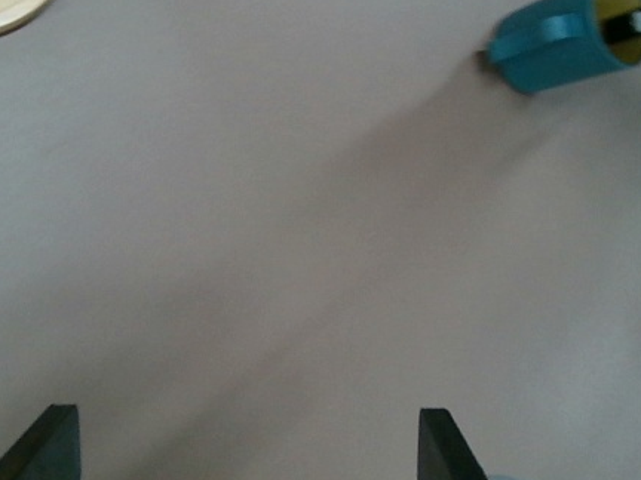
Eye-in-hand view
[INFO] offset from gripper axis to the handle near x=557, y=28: right: 211 millimeters; up: 168 millimeters
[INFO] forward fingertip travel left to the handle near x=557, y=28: 277 millimeters
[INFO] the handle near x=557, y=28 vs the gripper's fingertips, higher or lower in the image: higher
